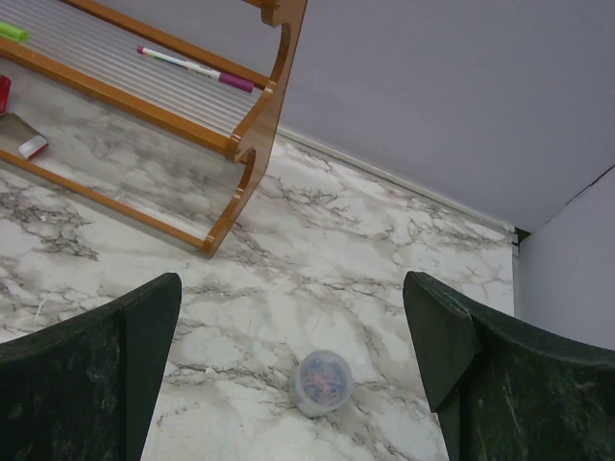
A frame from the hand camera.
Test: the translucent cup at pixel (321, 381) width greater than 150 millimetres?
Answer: Nope.
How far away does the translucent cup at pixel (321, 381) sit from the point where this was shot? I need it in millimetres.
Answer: 389
